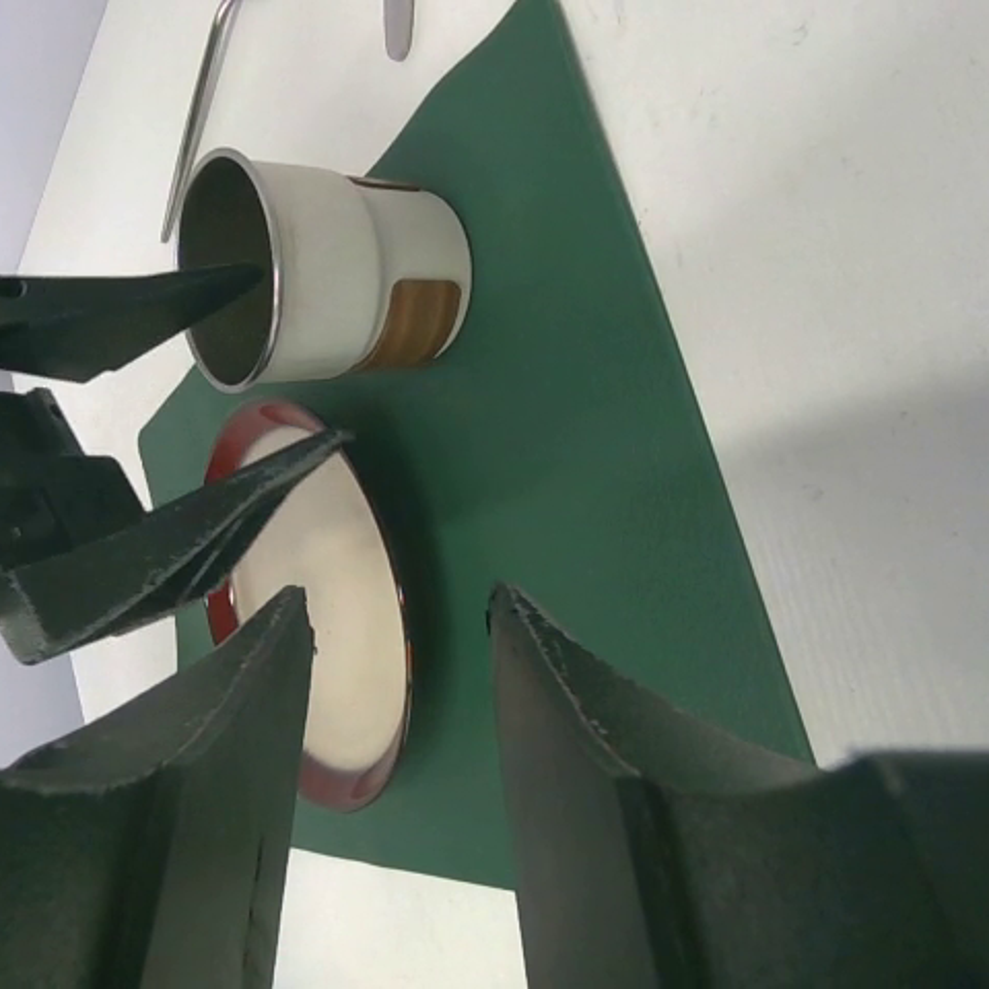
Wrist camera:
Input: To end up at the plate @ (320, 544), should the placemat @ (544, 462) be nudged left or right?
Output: Left.
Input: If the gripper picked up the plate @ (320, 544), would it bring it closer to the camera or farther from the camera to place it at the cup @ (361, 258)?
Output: Closer.
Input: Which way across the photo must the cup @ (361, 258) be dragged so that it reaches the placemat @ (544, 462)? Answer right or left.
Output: Right.
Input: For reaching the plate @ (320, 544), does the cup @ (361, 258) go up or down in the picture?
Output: Down.
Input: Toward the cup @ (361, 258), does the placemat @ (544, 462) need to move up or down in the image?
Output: Up.
